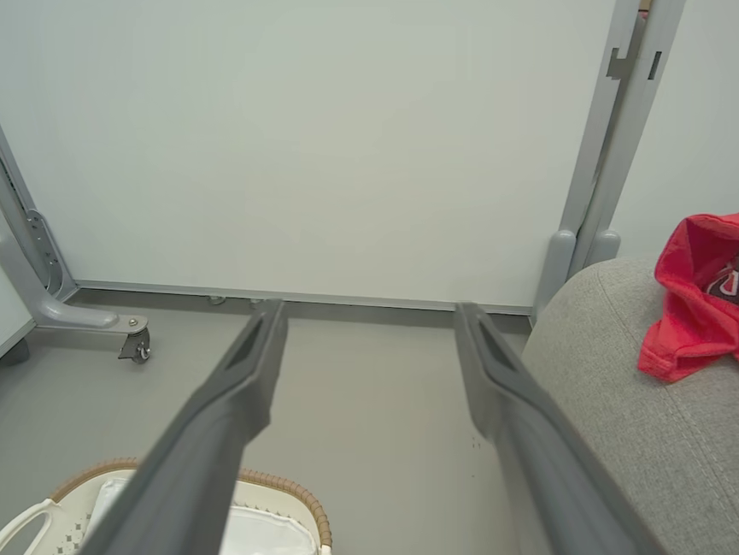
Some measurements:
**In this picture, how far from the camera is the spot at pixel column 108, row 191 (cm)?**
Its depth is about 73.8 cm.

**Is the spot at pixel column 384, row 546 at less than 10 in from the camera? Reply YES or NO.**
NO

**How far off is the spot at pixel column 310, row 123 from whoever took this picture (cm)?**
It's roughly 64.3 cm from the lens.

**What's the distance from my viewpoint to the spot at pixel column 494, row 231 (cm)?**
Around 70.9 cm.

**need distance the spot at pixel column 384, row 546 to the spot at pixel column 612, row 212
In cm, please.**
It comes to 58.9 cm.

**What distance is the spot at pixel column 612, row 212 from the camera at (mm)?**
Its depth is about 674 mm.

